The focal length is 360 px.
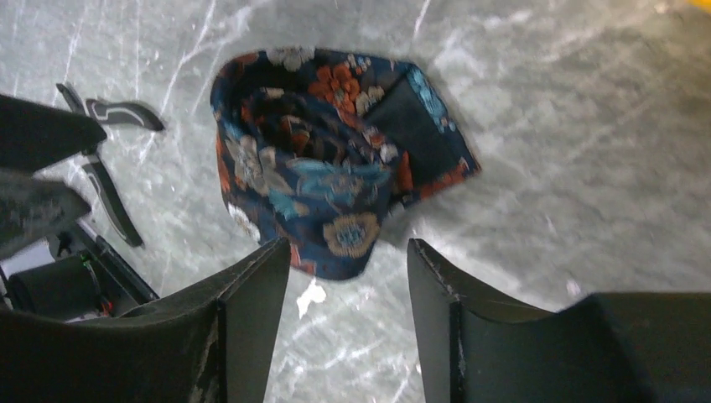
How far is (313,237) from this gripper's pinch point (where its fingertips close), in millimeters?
16

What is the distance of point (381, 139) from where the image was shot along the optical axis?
172mm

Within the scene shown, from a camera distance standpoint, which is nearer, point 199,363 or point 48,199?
point 199,363

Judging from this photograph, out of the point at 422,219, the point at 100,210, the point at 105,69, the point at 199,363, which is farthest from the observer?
the point at 100,210

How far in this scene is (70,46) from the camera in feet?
1.097

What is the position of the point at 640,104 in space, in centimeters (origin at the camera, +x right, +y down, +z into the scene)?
(10.2, -3.5, 13.3)

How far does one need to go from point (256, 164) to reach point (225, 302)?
0.244ft

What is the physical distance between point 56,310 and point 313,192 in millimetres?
350

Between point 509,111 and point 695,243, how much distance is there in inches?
3.29

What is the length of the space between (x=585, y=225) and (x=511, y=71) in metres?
0.071

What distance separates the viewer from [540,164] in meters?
0.154

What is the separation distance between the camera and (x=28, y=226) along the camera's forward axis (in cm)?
11.4

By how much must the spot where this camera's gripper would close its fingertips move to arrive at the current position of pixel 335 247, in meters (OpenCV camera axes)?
(-0.006, 0.002, 0.009)

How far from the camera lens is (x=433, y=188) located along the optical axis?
0.578 ft

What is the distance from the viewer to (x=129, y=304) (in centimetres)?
35.5

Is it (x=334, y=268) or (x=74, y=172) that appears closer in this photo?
(x=334, y=268)

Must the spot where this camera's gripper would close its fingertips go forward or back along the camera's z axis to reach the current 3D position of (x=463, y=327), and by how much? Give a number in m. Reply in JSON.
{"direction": "back", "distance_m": 0.079}

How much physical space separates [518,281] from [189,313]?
0.145 meters

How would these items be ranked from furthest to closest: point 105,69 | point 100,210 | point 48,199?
point 100,210 → point 105,69 → point 48,199

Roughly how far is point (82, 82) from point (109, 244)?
0.161 m

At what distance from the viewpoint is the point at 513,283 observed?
0.170 meters

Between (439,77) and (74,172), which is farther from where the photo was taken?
(74,172)

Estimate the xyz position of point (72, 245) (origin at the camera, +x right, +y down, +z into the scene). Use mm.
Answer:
(-322, 51, 400)

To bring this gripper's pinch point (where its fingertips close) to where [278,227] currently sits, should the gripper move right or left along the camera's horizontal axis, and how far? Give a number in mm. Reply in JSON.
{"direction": "left", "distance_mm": 31}

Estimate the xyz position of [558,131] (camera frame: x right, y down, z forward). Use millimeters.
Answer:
(80, -28, 148)

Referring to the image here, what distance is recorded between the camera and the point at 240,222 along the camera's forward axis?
0.182 metres

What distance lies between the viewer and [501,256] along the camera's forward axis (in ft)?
0.557
